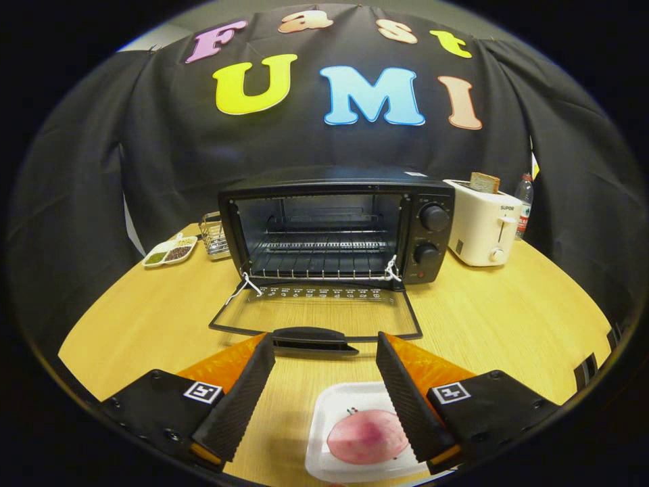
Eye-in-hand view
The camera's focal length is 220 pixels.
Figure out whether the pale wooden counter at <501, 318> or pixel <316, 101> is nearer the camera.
pale wooden counter at <501, 318>
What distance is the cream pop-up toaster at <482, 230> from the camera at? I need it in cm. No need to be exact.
33
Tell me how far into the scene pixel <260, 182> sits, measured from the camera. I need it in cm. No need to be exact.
29
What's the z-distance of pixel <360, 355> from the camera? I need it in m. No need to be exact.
0.22
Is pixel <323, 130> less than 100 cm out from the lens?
yes
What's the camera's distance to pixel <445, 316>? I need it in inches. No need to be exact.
10
